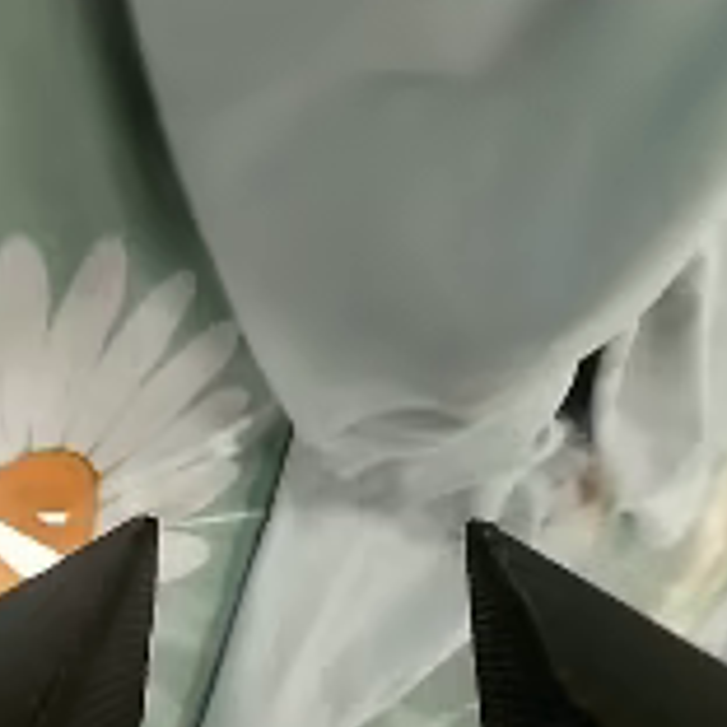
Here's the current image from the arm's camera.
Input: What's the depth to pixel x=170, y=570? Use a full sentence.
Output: Pixel x=170, y=570 lies at roughly 0.250 meters from the camera.
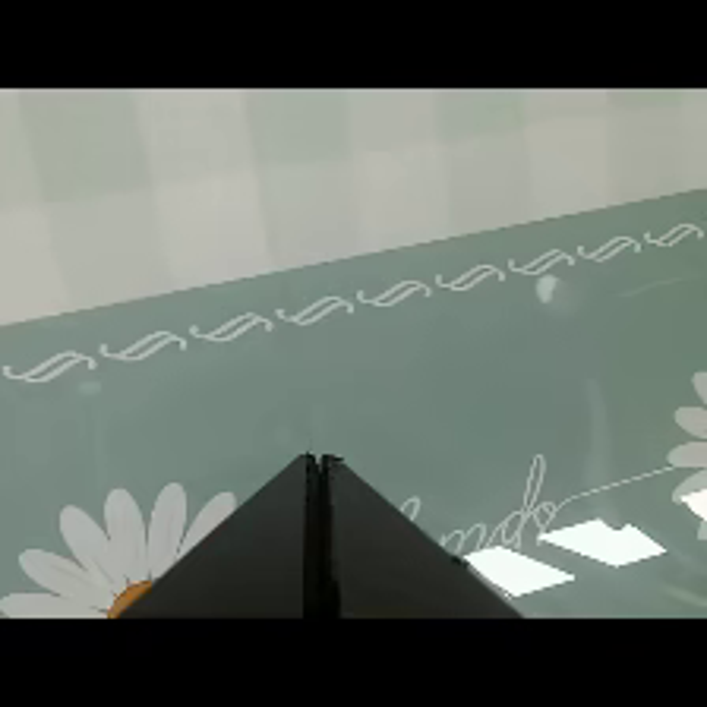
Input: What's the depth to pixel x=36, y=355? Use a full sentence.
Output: Pixel x=36, y=355 lies at roughly 0.280 meters from the camera.
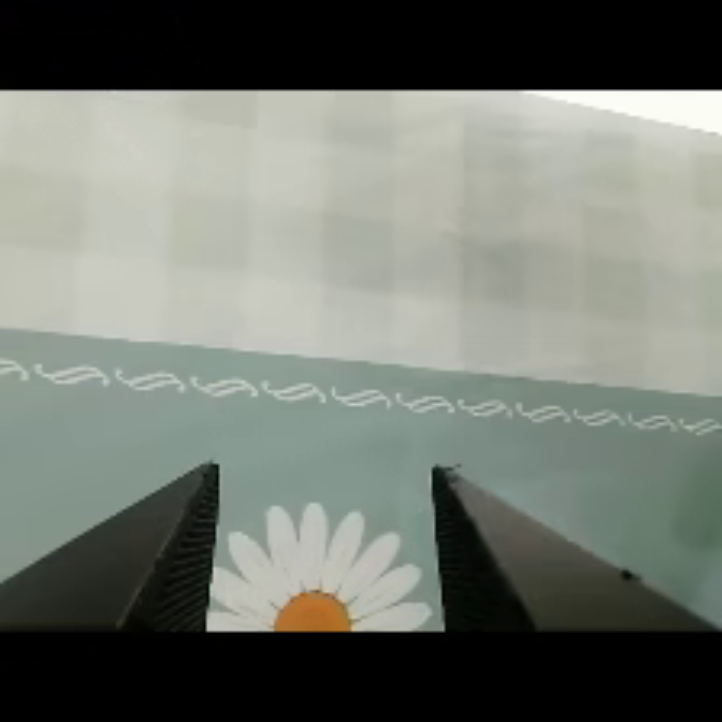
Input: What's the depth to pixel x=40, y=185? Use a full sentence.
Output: Pixel x=40, y=185 lies at roughly 0.364 meters from the camera.
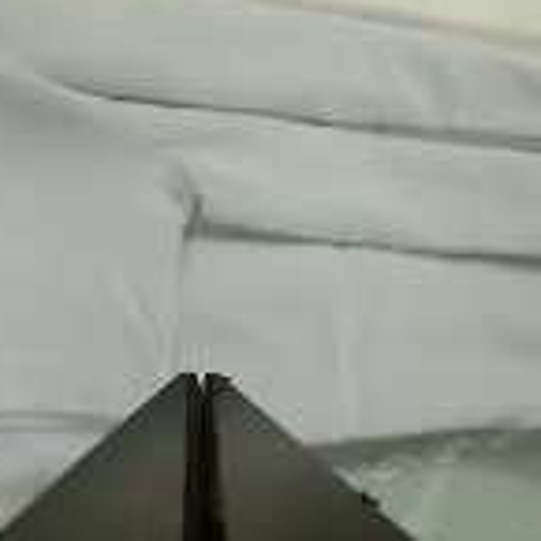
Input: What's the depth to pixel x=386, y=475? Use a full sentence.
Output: Pixel x=386, y=475 lies at roughly 0.377 meters from the camera.
